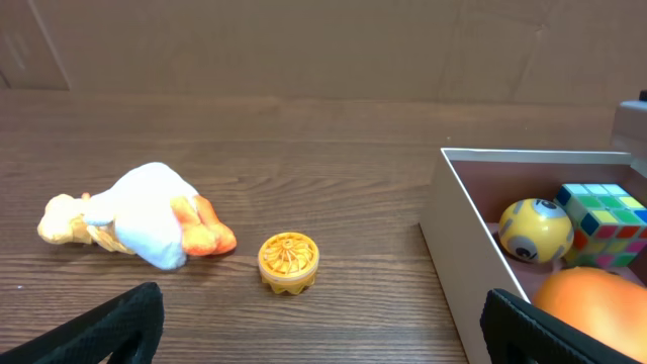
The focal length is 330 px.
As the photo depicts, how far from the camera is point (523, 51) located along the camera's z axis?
0.559 metres

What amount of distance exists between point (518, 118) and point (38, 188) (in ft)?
2.293

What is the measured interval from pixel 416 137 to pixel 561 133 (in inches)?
9.73

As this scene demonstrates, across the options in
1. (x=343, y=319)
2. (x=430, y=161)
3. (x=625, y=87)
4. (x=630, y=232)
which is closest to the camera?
(x=343, y=319)

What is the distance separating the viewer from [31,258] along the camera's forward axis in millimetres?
291

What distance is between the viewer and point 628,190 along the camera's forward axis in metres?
0.309

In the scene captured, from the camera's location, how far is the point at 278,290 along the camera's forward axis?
10.52 inches

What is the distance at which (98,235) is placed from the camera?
10.60 inches

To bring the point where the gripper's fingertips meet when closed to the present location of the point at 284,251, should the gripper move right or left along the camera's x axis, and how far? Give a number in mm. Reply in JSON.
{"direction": "left", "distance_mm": 33}

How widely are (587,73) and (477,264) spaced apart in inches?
22.67

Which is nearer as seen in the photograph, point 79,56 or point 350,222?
point 350,222

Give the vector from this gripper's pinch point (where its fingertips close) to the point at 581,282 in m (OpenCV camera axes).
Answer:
(0.149, 0.023, 0.092)

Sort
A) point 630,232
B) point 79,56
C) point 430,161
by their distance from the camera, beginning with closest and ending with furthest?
point 630,232 → point 430,161 → point 79,56

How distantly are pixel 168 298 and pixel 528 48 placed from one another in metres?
0.646

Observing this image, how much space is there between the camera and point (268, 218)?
0.344 meters

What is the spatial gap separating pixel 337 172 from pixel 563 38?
18.50 inches

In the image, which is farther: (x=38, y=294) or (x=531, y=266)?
(x=531, y=266)

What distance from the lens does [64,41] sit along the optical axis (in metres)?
0.537

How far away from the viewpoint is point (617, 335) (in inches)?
6.34

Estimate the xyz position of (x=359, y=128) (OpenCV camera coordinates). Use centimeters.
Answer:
(5.3, -8.5, 51.3)

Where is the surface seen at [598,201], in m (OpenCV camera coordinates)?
(0.250, 0.017, 0.297)

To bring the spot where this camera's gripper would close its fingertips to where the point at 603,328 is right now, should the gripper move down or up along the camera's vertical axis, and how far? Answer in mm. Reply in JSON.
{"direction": "down", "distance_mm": 40}

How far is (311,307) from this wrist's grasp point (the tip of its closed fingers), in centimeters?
18.2

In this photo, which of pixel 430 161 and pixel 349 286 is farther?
pixel 430 161

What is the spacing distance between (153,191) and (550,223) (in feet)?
1.081

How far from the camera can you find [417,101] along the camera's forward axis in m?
0.609

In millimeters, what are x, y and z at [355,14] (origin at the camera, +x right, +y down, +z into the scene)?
(48, -269, 521)
